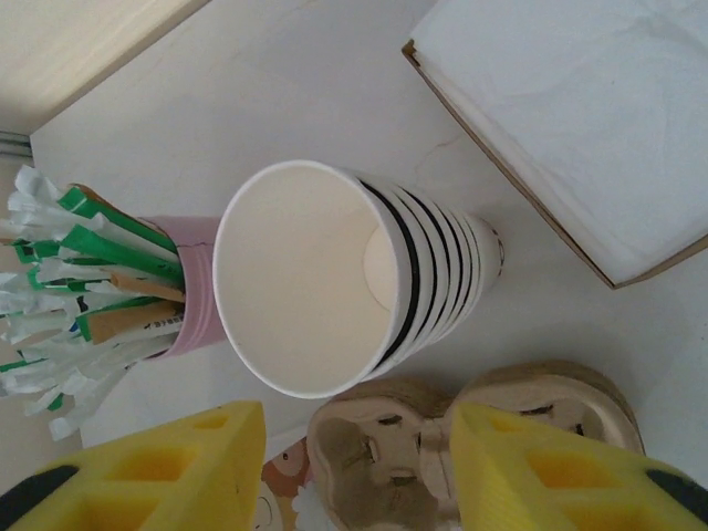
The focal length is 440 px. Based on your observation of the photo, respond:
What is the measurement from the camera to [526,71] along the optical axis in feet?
0.87

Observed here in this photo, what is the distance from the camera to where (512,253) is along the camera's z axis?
32.2cm

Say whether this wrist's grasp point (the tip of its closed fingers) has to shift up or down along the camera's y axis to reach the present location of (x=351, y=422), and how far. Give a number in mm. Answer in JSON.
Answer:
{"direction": "down", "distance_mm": 89}

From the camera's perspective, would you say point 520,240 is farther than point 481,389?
Yes

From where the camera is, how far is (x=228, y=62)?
45.7cm

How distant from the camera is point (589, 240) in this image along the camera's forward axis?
10.04 inches

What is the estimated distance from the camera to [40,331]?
0.867 ft

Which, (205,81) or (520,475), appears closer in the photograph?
(520,475)

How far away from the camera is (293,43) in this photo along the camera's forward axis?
1.351ft

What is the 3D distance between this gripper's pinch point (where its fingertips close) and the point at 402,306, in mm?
62

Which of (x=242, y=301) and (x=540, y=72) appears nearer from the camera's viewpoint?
(x=242, y=301)

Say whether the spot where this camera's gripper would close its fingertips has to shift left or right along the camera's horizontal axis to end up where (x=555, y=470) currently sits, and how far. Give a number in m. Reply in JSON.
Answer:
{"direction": "right", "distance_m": 0.033}

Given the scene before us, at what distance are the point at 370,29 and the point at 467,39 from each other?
12.6cm

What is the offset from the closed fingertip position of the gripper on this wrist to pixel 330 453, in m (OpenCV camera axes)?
(-0.018, 0.107, 0.232)

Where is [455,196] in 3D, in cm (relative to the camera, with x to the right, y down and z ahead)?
(8.1, -5.4, 34.2)

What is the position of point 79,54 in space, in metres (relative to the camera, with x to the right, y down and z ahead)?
(-0.338, -0.262, 0.534)

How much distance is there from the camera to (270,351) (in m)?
0.18

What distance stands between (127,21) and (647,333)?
592 mm

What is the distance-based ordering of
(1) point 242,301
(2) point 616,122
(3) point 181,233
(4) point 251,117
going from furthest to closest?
(4) point 251,117 → (3) point 181,233 → (2) point 616,122 → (1) point 242,301

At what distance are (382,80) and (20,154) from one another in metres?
0.68

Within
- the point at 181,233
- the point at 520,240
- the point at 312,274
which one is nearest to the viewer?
the point at 312,274

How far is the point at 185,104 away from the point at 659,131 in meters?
0.46

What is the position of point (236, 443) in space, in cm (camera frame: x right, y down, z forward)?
(-2.0, 3.0, 7.4)

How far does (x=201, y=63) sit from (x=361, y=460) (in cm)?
43.7

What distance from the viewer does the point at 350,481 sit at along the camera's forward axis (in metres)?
0.33

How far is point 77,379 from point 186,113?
360 mm

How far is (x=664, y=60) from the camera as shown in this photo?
0.757ft
